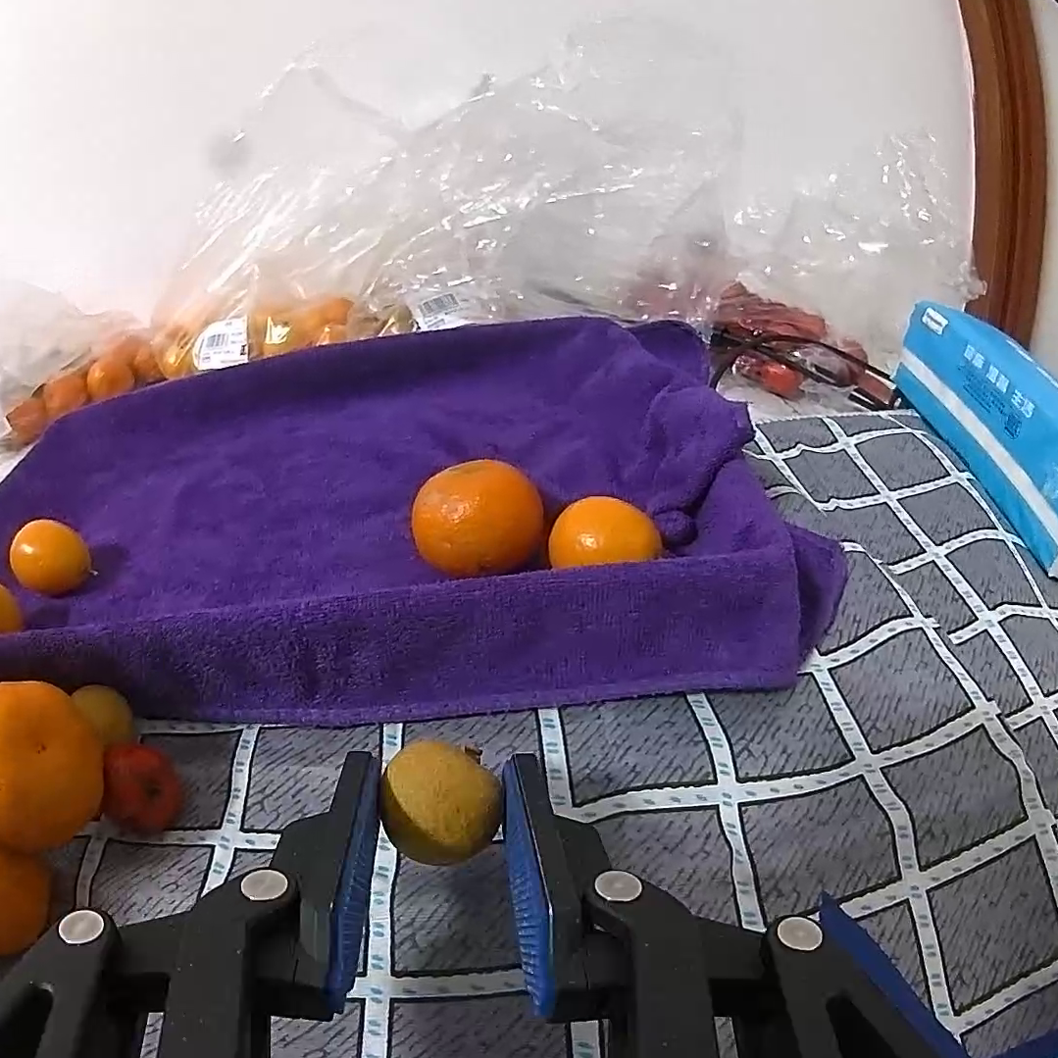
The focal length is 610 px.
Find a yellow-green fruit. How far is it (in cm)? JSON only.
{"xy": [437, 792], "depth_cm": 10.5}
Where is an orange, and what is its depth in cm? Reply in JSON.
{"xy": [24, 753], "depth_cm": 11.1}
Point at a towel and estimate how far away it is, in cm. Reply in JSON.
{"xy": [241, 505], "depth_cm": 24.8}
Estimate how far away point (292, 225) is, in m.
0.344
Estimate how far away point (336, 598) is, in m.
0.147
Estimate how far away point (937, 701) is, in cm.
12.6
